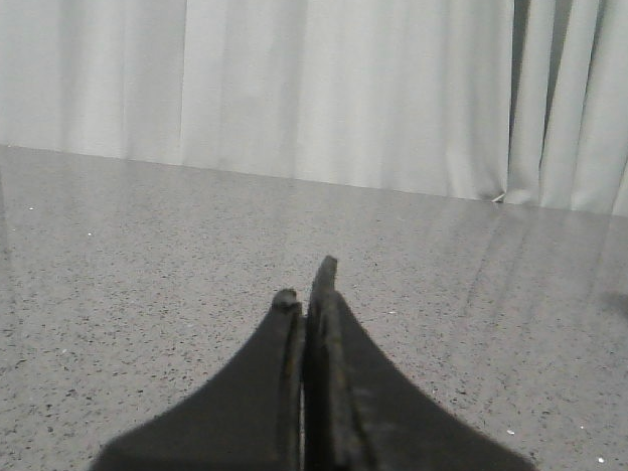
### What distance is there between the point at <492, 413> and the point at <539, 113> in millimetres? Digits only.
601

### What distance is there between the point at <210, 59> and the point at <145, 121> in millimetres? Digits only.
140

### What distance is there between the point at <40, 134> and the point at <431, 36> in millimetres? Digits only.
613

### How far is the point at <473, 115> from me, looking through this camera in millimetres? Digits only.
752

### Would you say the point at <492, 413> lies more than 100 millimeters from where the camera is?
Yes

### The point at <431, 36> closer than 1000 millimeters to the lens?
Yes

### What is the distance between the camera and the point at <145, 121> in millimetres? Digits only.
758

